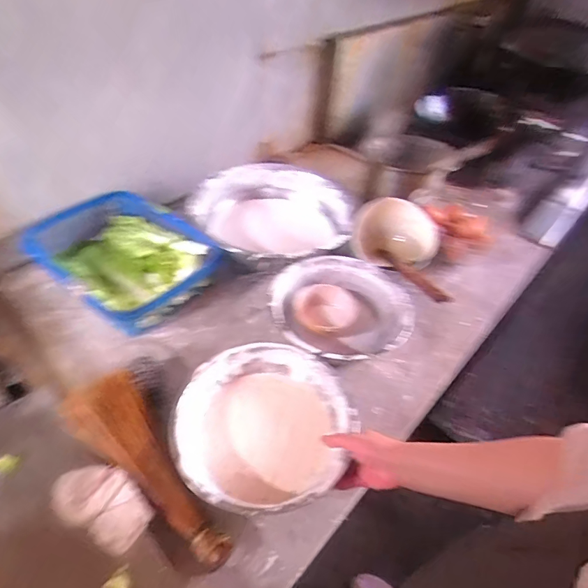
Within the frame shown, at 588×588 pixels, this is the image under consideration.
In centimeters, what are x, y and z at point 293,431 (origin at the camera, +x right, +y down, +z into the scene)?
(-0.1, 21.0, 61.8)

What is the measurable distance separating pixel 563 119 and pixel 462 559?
5.497 ft

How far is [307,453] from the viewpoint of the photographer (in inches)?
23.34

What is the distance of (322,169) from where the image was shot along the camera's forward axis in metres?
1.321

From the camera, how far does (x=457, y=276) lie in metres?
0.919

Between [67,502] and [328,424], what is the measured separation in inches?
14.01

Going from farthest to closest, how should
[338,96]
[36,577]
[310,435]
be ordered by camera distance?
[338,96]
[310,435]
[36,577]

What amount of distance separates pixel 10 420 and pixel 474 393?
145.8cm

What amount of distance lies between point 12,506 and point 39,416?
132 millimetres

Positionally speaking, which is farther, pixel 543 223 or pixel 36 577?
pixel 543 223

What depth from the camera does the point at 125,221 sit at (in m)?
0.882

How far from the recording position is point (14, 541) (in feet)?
1.501

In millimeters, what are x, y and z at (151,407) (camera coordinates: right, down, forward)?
(-212, 169, 604)

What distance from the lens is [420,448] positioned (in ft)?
1.643

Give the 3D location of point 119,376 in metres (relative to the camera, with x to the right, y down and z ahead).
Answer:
(-0.269, 0.126, 0.623)

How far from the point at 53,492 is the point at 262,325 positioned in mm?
409

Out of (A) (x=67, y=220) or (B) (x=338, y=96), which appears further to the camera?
(B) (x=338, y=96)

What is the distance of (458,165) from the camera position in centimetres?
103.9

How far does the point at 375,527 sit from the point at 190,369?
816 mm

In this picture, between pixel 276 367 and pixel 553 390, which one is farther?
pixel 553 390

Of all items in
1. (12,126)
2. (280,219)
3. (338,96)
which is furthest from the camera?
(338,96)

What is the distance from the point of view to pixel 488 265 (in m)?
0.931

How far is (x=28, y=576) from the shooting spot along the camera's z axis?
0.445 m
